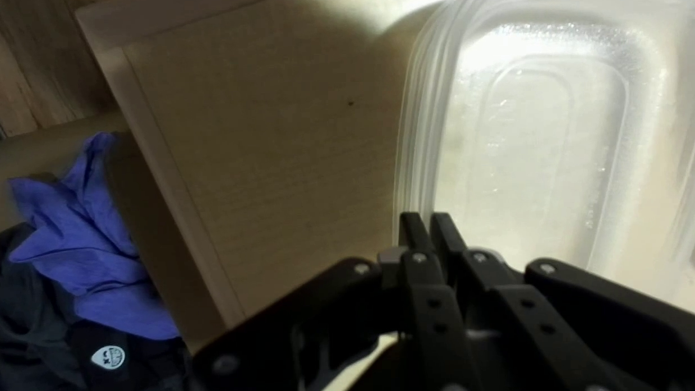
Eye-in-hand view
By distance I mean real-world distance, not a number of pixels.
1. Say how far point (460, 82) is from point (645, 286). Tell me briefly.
roughly 190mm
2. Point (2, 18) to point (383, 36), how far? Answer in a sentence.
The distance is about 1078mm.
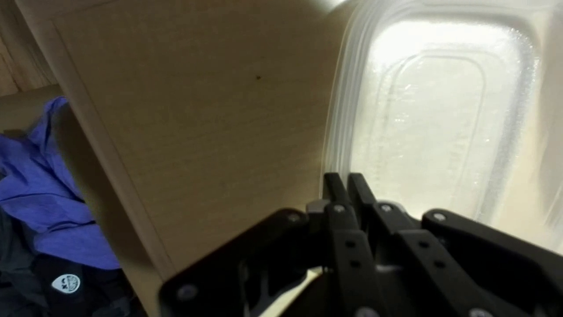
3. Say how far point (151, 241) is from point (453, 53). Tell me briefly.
roughly 262mm
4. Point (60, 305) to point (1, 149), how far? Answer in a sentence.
The distance is about 240mm.
